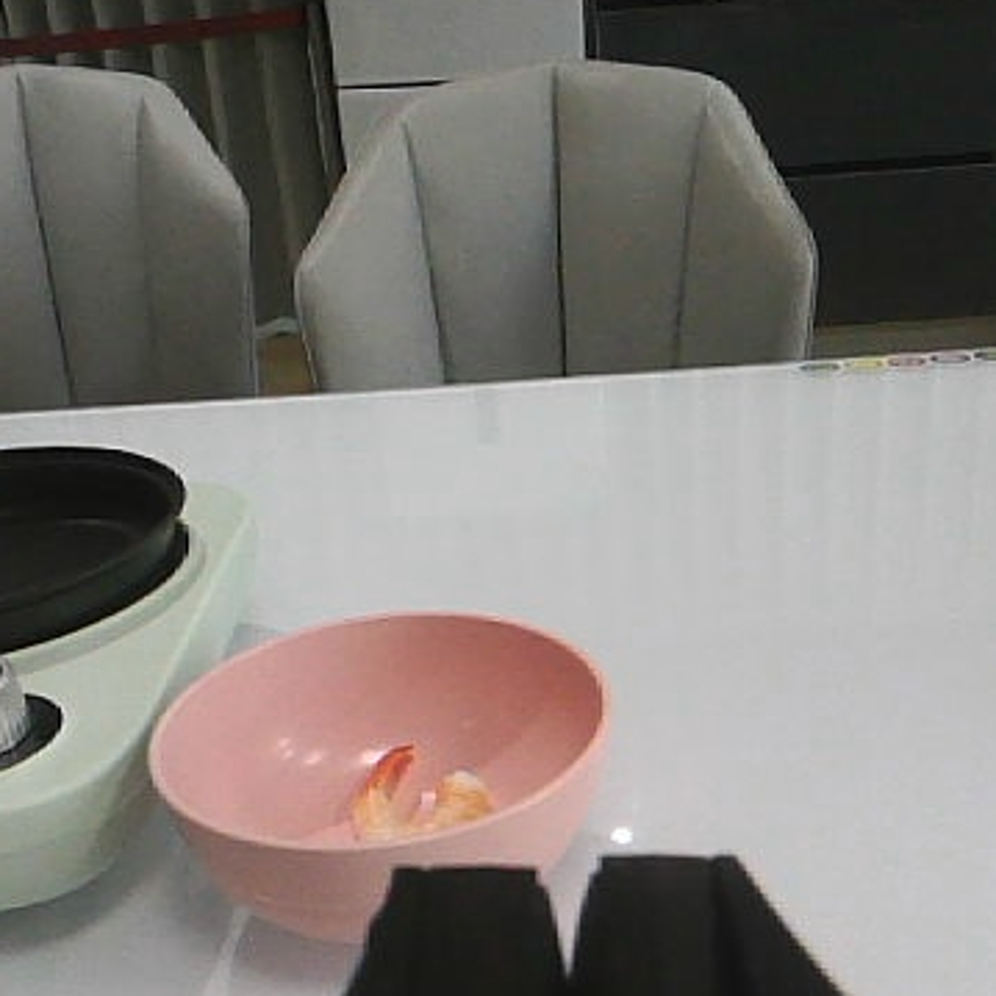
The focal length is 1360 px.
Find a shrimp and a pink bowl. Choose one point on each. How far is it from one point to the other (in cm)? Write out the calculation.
Shrimp: at (461, 794), depth: about 42.8 cm
Pink bowl: at (262, 753), depth: about 43.1 cm
Offset in the image plane: about 6.4 cm
Depth offset = 43.1 - 42.8 = 0.3 cm
Straight-line distance = sqrt(offset in the image plane^2 + depth offset^2) = sqrt(6.4^2 + 0.3^2) = 6.4 cm
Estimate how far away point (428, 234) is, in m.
1.303
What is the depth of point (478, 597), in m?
0.604
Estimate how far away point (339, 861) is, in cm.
33.6
